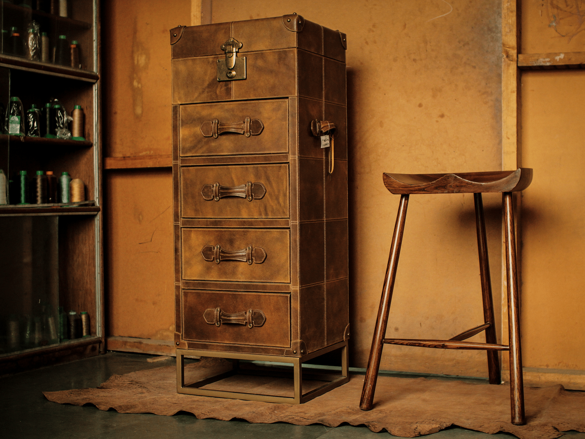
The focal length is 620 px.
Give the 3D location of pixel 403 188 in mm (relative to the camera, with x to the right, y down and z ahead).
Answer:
(411, -116, 2299)

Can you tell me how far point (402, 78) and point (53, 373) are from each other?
2233mm

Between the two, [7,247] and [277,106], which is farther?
[7,247]

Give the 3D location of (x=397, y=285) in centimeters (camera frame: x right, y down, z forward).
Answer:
(51, 32, 299)

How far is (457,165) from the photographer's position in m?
2.89

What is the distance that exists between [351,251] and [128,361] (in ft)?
4.37

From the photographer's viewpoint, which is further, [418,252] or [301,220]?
[418,252]

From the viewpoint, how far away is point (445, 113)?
9.54 feet

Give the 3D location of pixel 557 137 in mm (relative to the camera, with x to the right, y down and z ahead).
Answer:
(1174, -361, 2763)

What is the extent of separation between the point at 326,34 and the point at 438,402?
156 centimetres

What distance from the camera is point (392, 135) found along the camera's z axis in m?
2.99

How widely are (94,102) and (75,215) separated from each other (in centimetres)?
66

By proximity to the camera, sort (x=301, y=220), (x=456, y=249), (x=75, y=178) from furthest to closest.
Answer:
(x=75, y=178)
(x=456, y=249)
(x=301, y=220)

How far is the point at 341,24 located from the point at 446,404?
1846mm

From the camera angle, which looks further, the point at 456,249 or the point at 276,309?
the point at 456,249

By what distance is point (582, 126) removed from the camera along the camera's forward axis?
108 inches

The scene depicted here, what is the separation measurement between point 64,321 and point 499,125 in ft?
8.12

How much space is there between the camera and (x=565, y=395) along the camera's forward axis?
98.8 inches

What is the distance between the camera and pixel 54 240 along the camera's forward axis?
3.24 meters

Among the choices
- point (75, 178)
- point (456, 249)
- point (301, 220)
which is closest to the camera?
point (301, 220)

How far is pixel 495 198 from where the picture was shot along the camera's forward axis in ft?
9.37

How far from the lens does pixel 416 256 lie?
2962 millimetres

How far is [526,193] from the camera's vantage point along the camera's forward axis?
2.79 meters
